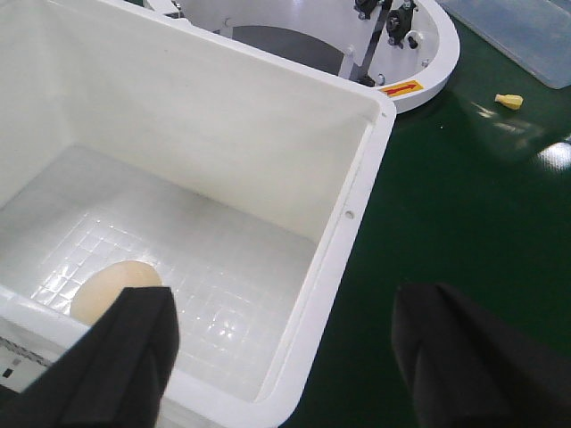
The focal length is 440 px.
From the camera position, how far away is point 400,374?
42.7 cm

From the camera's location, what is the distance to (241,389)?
0.397 metres

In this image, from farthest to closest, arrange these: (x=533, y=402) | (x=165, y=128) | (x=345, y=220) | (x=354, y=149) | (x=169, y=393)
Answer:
(x=165, y=128)
(x=354, y=149)
(x=345, y=220)
(x=169, y=393)
(x=533, y=402)

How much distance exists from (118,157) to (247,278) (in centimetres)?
22.1

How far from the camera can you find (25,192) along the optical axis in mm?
471

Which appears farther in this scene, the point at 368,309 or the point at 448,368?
the point at 368,309

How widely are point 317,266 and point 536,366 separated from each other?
187 mm

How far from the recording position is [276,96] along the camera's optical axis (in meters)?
0.369

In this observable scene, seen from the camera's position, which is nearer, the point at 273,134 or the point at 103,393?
the point at 103,393

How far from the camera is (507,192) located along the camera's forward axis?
62.5cm

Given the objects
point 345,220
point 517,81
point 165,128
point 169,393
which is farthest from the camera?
point 517,81

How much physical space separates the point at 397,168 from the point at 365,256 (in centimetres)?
15.4

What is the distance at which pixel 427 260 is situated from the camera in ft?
1.724

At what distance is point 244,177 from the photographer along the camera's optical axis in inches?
18.45

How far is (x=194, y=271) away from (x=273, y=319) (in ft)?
0.311

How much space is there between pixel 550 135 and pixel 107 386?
775mm

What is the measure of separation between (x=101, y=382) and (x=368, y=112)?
0.992 feet

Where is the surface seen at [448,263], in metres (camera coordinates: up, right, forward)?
(-0.077, 0.195, 0.530)

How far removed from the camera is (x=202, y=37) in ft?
1.154

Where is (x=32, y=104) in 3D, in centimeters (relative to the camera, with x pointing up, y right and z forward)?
(9.6, -25.4, 44.8)

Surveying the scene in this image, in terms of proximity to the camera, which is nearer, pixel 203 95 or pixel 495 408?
pixel 495 408

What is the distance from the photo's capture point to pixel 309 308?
0.238 m

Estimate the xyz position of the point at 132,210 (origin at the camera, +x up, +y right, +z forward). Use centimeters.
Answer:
(-1.3, -16.8, 48.6)
